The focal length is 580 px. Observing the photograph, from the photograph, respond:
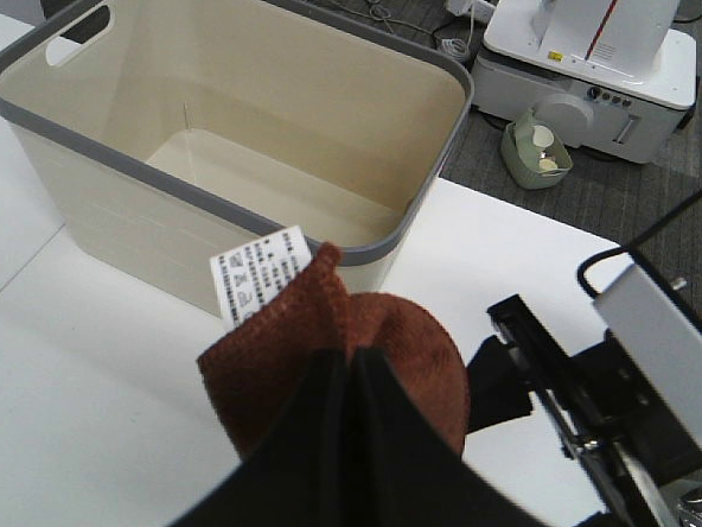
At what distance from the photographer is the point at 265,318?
12.3 cm

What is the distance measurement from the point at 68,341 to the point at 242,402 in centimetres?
49.5

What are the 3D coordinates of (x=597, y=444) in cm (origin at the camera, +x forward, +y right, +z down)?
(28.6, 11.7, 8.6)

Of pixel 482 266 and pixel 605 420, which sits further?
pixel 482 266

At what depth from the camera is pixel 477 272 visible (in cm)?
65.2

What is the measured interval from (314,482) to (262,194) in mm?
629

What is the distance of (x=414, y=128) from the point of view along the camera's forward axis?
59.3 cm

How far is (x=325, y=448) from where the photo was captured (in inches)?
3.23

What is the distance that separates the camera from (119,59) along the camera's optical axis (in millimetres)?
593

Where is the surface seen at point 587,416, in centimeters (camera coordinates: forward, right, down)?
(29.0, 11.4, 7.3)

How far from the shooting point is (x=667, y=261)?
169.7 centimetres

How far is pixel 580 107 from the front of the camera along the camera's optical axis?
1758mm

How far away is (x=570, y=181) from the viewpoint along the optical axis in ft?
5.993

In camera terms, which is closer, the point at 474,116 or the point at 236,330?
the point at 236,330

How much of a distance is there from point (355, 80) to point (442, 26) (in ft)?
5.842

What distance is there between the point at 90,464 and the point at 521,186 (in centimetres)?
153.2

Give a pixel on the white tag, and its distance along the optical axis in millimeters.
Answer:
(261,273), 138 millimeters

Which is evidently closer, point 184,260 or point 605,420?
point 605,420
